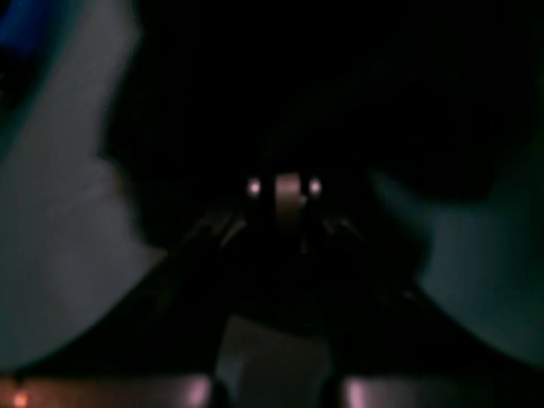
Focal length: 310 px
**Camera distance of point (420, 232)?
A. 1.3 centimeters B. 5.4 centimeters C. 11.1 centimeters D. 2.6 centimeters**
C

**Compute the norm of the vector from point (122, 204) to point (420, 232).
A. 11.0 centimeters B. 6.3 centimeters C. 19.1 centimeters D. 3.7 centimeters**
C

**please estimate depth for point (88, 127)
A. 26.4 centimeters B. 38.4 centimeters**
A

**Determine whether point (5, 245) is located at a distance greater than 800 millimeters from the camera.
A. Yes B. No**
B

